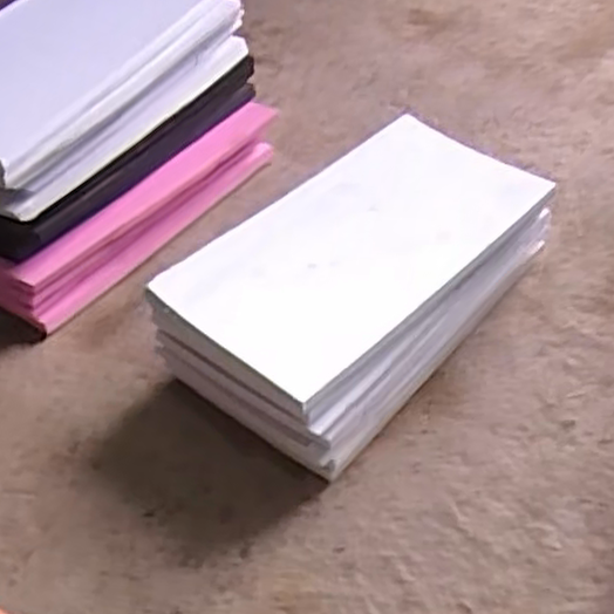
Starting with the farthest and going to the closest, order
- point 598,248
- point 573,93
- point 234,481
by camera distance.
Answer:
point 573,93 > point 598,248 > point 234,481

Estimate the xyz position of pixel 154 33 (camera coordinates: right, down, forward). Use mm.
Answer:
(-121, -218, 680)

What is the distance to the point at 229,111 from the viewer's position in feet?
2.56

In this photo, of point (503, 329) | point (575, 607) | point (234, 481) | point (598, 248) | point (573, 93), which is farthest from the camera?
point (573, 93)

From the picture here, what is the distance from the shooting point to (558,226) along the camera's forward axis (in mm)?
746

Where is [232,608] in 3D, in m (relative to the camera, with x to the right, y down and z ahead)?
(-0.044, 0.180, 0.518)

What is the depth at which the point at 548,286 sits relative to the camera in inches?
27.55

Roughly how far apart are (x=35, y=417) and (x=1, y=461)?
39 millimetres

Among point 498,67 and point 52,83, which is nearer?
point 52,83

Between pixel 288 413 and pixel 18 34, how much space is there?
0.37 m

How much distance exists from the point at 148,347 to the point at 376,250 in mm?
191

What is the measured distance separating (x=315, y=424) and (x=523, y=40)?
2.138 ft

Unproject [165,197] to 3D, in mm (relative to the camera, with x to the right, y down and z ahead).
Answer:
(-121, -95, 741)

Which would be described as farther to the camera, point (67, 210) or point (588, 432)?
point (67, 210)

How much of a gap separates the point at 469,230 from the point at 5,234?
352 millimetres

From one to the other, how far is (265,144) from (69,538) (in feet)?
1.36

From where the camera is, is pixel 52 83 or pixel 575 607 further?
pixel 52 83

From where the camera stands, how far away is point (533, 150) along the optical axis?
831 mm

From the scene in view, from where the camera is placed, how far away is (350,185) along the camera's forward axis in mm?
653

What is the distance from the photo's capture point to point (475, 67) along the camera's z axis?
944 millimetres

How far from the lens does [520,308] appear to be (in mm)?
676

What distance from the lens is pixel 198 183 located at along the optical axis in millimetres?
762

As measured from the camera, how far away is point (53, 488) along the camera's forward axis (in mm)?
583
